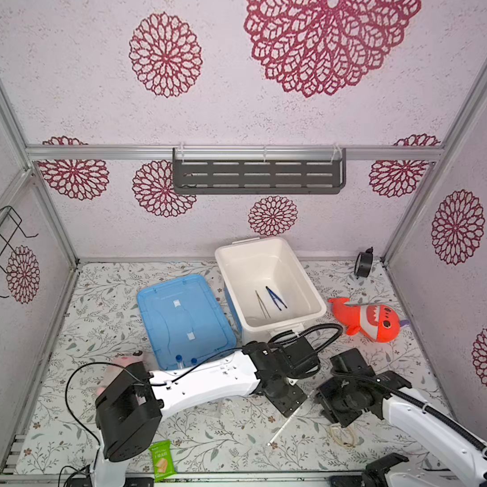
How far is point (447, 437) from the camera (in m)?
0.49
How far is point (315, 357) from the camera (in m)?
0.63
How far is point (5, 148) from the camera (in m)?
0.90
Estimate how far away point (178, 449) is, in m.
0.82
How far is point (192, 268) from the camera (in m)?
1.22
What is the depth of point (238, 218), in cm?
115.8
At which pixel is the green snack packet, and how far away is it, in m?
(164, 464), 0.791 m
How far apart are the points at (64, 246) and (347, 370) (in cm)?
101.7
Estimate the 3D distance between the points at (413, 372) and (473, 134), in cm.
66.4
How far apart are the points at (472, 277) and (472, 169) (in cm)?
28.4
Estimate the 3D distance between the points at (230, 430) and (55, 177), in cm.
90.3
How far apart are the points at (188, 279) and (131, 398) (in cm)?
71.0
